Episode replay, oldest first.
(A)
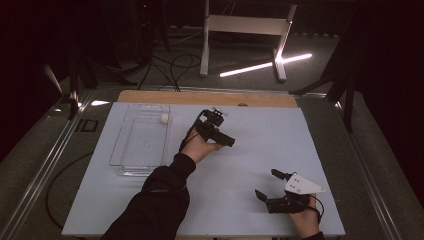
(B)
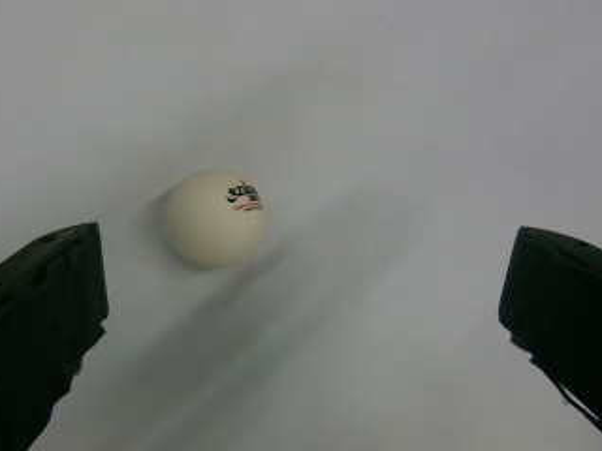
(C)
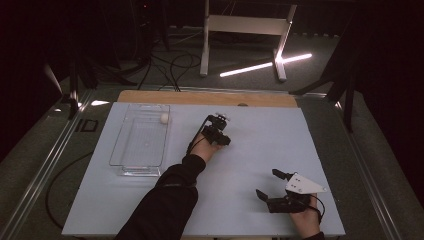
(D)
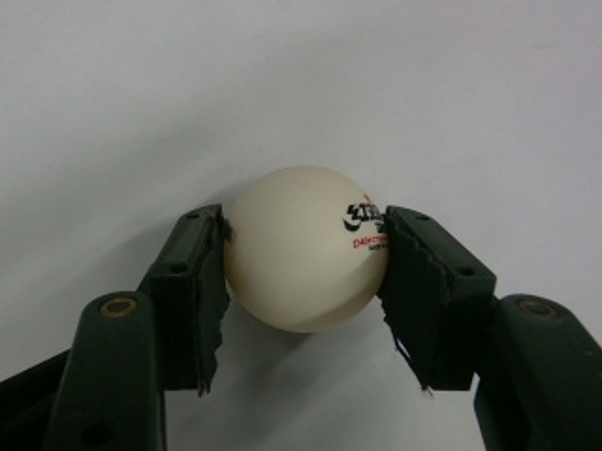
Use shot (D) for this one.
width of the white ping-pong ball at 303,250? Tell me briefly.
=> 0.032 meters
